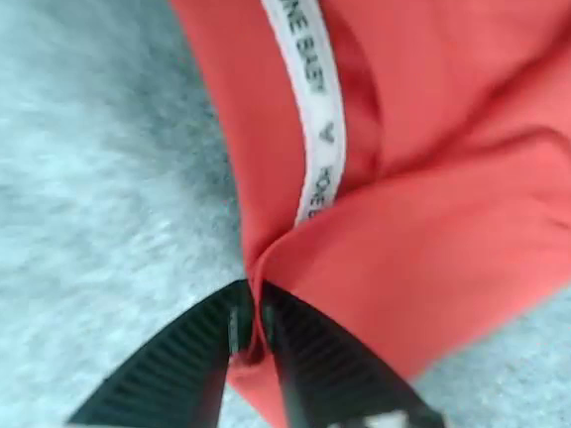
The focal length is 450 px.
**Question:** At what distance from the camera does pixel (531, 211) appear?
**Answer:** It's 14.8 cm away.

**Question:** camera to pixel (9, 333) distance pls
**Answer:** 17.0 cm.

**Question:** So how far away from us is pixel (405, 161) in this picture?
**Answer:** Maybe 13.8 cm.

